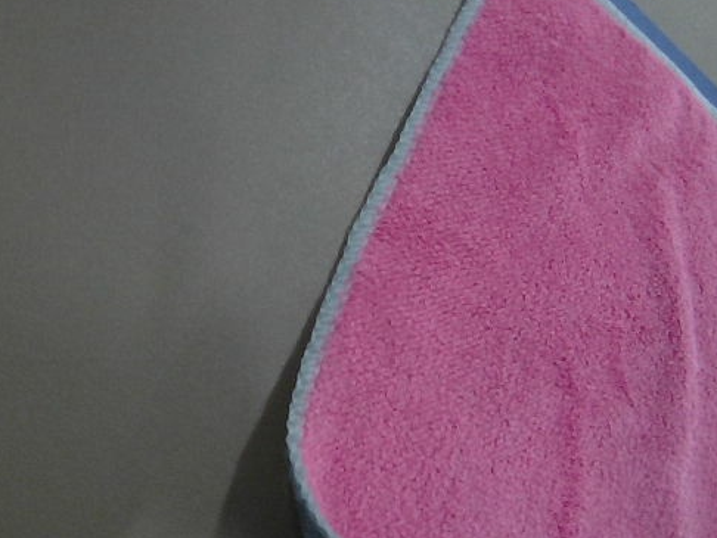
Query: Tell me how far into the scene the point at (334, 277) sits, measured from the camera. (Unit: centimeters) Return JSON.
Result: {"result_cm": 18.4}
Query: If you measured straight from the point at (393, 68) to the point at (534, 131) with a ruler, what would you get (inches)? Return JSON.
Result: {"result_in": 2.2}
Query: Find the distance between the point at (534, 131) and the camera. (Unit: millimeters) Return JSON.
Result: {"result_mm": 227}
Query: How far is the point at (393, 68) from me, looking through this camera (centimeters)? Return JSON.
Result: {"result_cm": 20.3}
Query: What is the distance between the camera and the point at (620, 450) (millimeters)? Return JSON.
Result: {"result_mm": 228}
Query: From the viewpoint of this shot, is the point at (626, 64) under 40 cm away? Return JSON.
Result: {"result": true}
